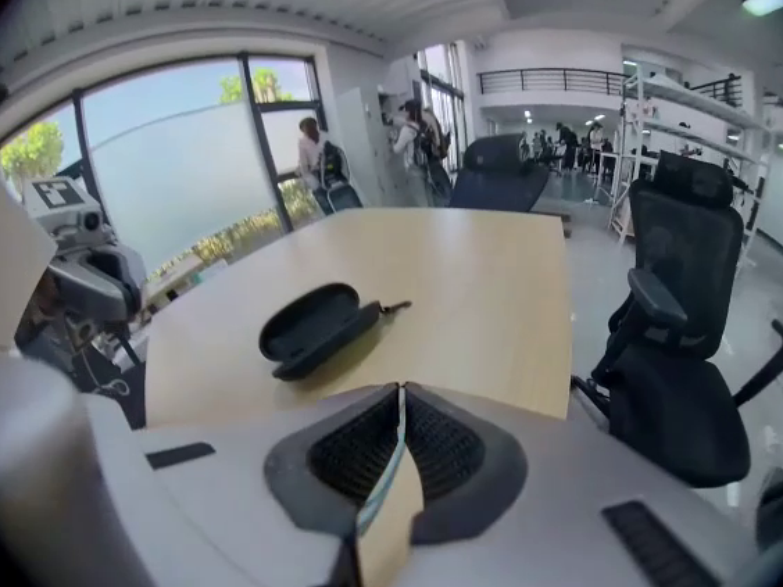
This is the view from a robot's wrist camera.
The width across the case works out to 16.1 cm.
